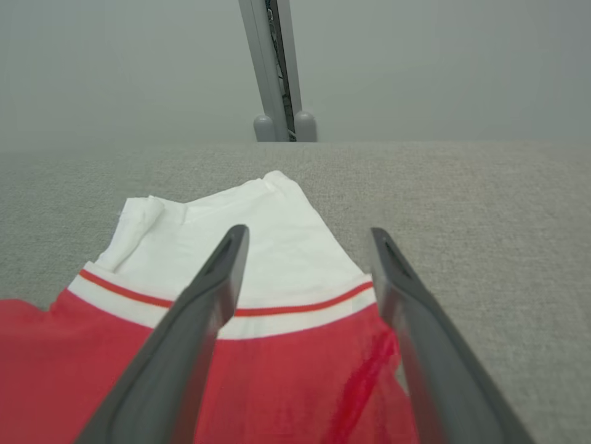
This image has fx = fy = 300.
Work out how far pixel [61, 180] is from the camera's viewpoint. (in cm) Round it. 28 cm.
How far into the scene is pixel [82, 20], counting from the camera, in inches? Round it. 19 in.
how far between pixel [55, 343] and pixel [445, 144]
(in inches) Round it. 12 in.
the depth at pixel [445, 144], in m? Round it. 0.26 m.
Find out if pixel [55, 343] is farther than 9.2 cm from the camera Yes.
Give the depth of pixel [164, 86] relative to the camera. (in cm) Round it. 54 cm.
